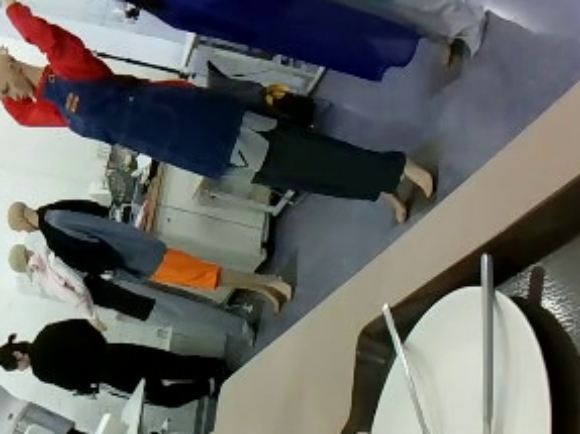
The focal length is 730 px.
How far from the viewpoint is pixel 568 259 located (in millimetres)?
478

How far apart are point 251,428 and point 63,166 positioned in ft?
14.025

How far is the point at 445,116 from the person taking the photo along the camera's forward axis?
91.86 inches

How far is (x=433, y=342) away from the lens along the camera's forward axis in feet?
1.921

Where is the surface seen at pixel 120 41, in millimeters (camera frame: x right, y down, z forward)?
(-875, -953, 3773)

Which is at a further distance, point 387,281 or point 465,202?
point 387,281

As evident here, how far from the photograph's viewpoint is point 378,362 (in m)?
0.677

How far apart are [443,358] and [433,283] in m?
0.066

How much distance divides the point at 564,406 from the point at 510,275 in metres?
0.126

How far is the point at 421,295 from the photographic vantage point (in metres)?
0.617

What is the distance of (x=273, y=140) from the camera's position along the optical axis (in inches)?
84.77

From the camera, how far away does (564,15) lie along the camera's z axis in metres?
1.773

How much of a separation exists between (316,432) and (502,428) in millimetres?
404

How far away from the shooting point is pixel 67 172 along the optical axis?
5084mm

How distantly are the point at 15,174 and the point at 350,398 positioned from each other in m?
4.795

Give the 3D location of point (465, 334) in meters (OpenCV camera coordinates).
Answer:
(0.135, 0.085, 0.542)

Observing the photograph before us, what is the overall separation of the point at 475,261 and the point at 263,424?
59.1 centimetres

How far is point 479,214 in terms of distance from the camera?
2.006 ft

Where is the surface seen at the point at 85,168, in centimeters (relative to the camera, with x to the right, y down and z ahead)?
(-142.5, -36.3, 504.3)
